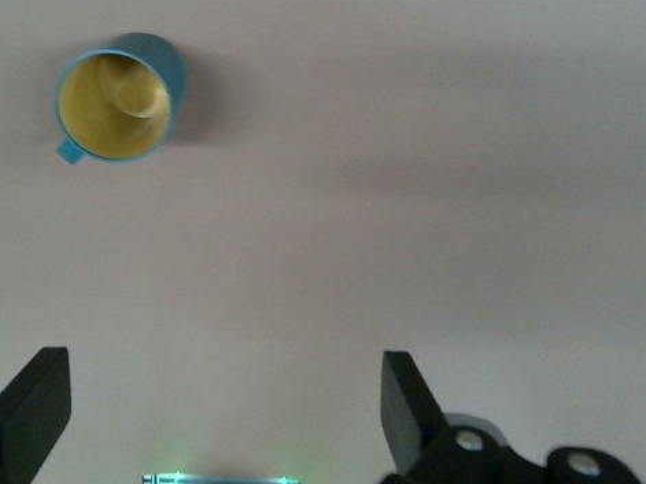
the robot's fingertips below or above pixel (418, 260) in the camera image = below
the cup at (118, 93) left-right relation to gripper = left
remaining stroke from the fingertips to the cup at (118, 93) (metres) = 0.310
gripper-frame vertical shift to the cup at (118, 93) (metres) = 0.089 up
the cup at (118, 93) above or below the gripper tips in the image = above
